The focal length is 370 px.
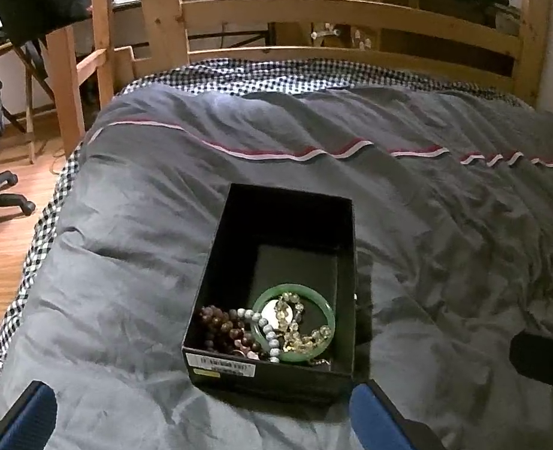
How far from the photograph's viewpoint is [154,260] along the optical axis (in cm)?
30.4

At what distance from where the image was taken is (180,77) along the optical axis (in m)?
0.860

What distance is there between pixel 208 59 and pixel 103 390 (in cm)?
89.1

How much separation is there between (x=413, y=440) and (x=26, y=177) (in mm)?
1987

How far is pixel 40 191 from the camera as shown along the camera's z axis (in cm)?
145.2

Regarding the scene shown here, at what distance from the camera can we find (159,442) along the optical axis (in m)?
0.203

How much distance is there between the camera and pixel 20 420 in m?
0.068

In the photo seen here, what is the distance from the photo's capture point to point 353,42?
122.4 cm

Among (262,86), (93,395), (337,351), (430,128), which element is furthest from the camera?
(262,86)

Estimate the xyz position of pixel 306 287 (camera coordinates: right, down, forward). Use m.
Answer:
(0.028, 0.056, 0.338)

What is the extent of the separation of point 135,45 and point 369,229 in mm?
2002

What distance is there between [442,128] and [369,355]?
47.5cm

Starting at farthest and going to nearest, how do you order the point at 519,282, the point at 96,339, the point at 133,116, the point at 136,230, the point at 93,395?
1. the point at 133,116
2. the point at 519,282
3. the point at 136,230
4. the point at 96,339
5. the point at 93,395

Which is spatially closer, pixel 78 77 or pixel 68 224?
pixel 68 224

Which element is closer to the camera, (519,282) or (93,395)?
(93,395)

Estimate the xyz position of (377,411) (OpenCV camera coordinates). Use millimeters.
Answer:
(31, 51, 93)

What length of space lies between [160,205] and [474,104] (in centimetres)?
66.2

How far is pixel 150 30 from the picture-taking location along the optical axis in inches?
32.28

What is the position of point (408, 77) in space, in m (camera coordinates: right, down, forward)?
(0.365, -0.403, 0.900)

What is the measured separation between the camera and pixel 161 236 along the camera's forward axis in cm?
32.1

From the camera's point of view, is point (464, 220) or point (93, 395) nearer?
point (93, 395)

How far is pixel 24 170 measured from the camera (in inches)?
63.92

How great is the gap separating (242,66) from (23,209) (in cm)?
110.6
